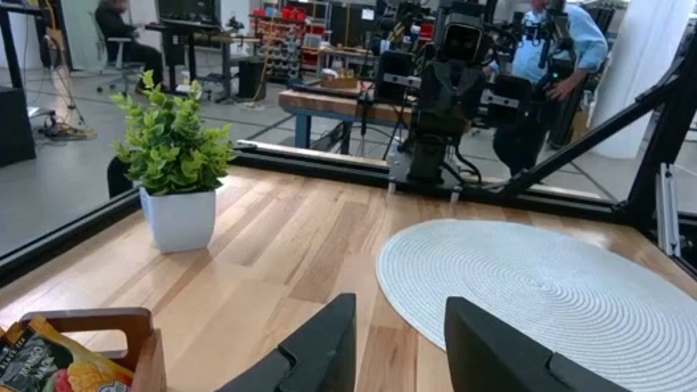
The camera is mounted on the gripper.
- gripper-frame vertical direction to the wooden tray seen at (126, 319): down
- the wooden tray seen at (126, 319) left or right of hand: left
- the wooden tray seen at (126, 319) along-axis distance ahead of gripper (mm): 136
